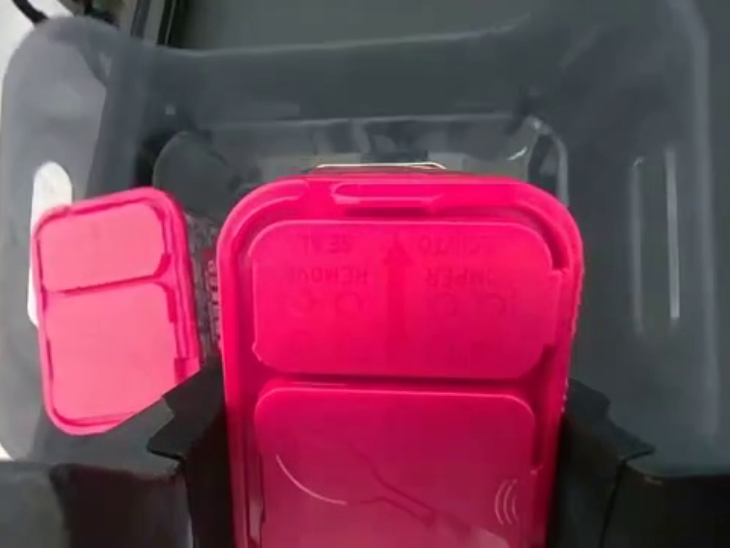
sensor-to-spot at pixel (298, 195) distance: 6.5 cm
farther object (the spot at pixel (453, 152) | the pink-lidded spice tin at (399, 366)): the spot at pixel (453, 152)
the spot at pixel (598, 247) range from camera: 20.4 cm
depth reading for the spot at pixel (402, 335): 6.7 cm
